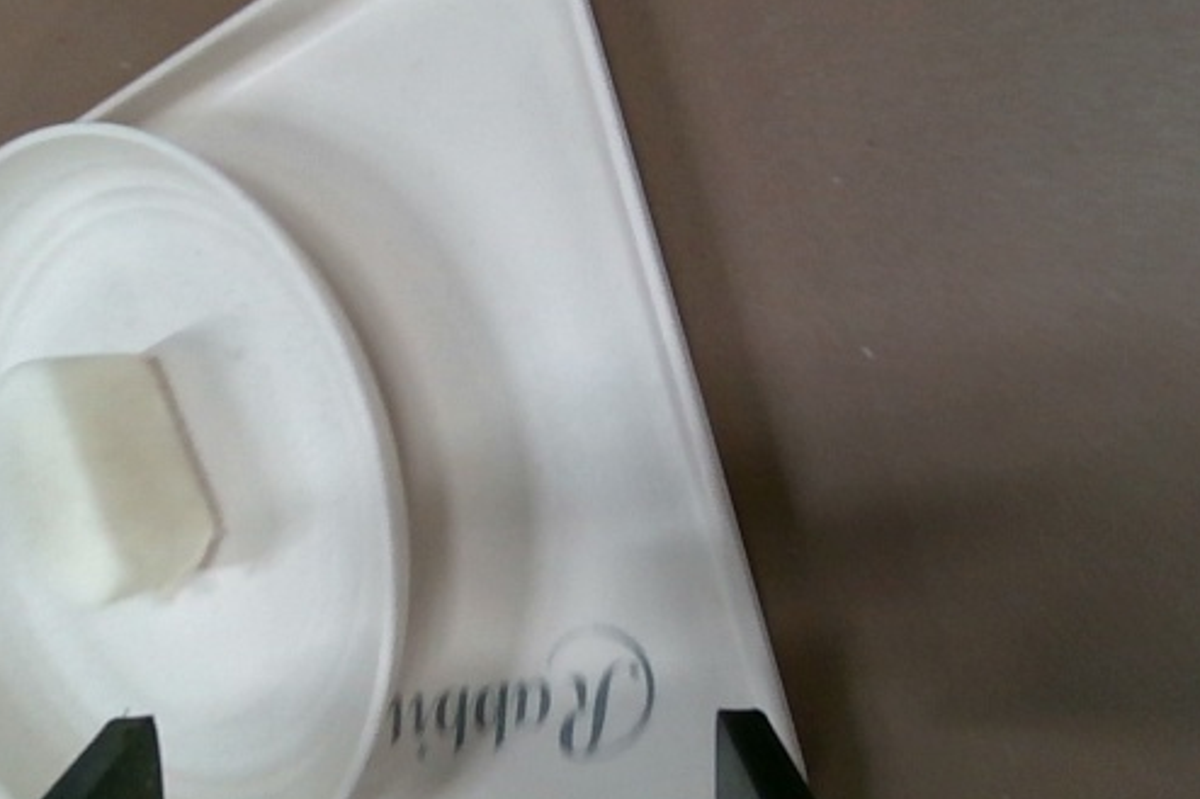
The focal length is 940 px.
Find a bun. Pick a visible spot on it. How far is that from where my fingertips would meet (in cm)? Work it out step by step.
Where the fingertips would meet: at (439, 729), depth ~ 16.4 cm
Bun: at (110, 479), depth ~ 22.4 cm
Forward = object depth - fingertip depth = 22.4 - 16.4 = 6.0 cm
Right of the fingertips ~ -8.3 cm
Down from the fingertips ~ -3.8 cm
Total distance = sqrt(forward**2 + right**2 + down**2) = sqrt(6.0**2 + (-8.3)**2 + (-3.8)**2) = 10.9 cm
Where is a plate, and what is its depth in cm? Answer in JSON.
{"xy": [280, 433], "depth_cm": 24.1}
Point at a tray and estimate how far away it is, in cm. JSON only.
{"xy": [545, 338], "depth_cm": 20.1}
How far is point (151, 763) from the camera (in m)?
0.146
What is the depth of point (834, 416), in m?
0.176
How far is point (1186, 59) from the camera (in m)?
0.144
